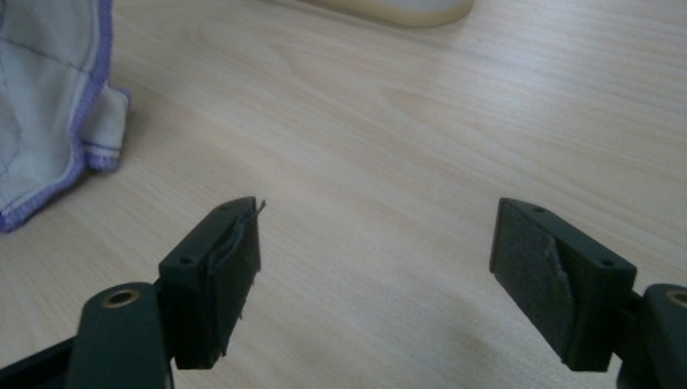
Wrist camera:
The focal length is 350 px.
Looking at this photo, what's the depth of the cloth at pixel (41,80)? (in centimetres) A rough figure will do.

Its depth is about 15 cm.

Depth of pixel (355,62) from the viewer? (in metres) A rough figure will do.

Pixel (355,62) sits about 0.21 m away.

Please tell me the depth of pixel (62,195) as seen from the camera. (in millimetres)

About 177 mm.

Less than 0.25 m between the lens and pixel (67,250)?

yep

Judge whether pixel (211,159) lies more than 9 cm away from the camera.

yep

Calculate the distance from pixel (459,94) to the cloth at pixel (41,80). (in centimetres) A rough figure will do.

Looks like 20 cm.

